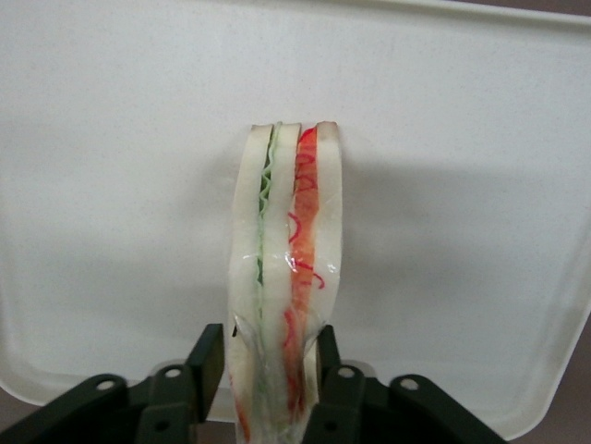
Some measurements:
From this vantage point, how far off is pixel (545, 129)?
19.3 cm

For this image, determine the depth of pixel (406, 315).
23.2 cm

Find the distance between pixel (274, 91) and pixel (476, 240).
14.5 cm

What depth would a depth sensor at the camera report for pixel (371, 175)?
20.2 cm

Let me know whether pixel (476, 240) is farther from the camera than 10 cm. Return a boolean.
True

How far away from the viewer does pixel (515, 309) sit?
22.9 cm

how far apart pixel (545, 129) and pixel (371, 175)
9.6 cm

